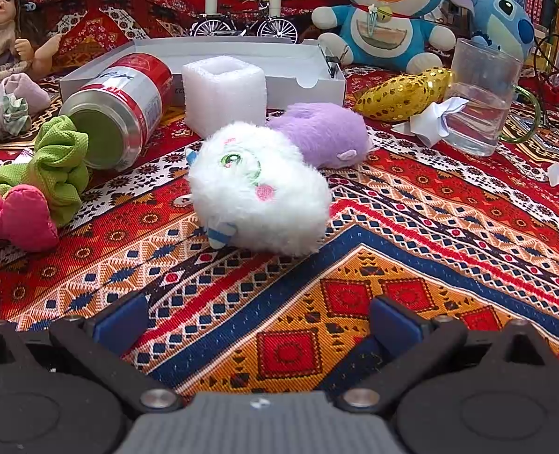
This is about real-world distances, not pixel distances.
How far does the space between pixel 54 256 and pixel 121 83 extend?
0.123 metres

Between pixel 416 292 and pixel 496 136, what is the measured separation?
0.223 meters

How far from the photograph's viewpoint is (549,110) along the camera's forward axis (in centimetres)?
47.3

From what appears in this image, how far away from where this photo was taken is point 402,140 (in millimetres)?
299

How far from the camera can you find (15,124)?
0.863ft

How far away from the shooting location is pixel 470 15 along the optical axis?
458 millimetres

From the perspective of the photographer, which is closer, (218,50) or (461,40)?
(461,40)

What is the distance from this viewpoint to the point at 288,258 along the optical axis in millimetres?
180

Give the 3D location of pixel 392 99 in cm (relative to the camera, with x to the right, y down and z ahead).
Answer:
(10.3, -11.3, 28.9)

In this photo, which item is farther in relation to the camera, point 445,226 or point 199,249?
point 445,226

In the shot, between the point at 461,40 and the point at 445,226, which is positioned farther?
the point at 461,40

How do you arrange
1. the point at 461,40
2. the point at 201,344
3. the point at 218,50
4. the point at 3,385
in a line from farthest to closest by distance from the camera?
the point at 218,50 > the point at 461,40 > the point at 201,344 > the point at 3,385

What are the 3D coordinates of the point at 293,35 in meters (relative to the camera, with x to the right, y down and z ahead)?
(0.027, -0.321, 0.523)

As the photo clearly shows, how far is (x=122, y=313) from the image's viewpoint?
0.343ft

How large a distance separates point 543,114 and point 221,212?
0.564 meters

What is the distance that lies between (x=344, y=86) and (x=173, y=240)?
220 mm

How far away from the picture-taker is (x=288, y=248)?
0.553ft

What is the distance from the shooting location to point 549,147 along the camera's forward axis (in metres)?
0.345

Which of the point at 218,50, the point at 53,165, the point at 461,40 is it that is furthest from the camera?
the point at 218,50

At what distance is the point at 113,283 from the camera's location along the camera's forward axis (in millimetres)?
158

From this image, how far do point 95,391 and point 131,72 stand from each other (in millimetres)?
233

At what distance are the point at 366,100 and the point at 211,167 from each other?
0.667 ft

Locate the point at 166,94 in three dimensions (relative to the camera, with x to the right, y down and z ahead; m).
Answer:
(-0.092, -0.108, 0.259)
